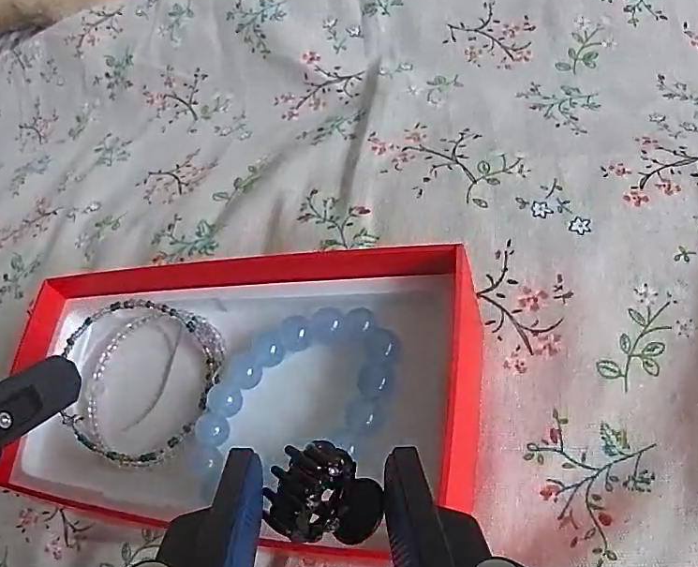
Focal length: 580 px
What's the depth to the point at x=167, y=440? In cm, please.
approximately 19.0 centimetres
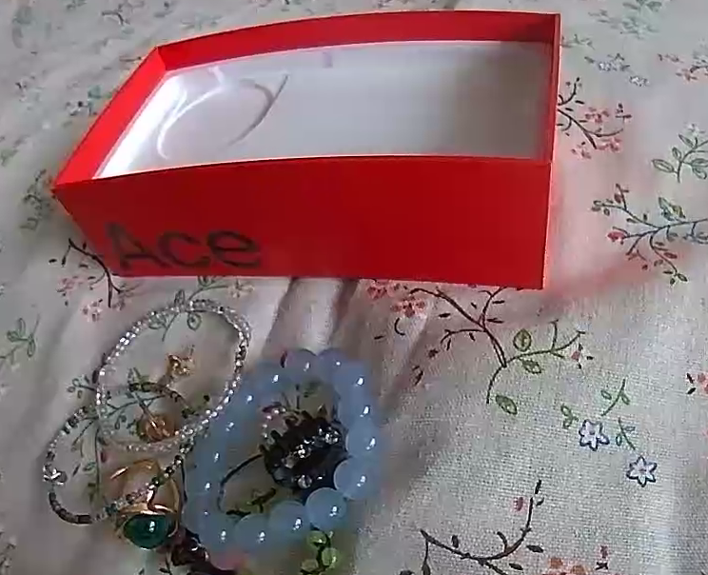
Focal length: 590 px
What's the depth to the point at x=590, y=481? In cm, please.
approximately 14.6 centimetres
